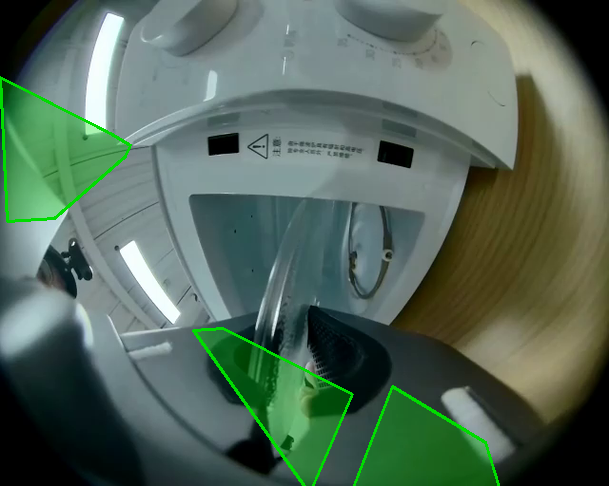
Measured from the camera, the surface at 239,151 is 7 centimeters away.
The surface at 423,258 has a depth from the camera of 9 centimeters.
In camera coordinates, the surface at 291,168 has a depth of 7 centimeters.
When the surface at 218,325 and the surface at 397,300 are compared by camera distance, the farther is the surface at 397,300.
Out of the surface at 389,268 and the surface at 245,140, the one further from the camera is the surface at 389,268.
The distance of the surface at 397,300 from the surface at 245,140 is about 17 centimeters.
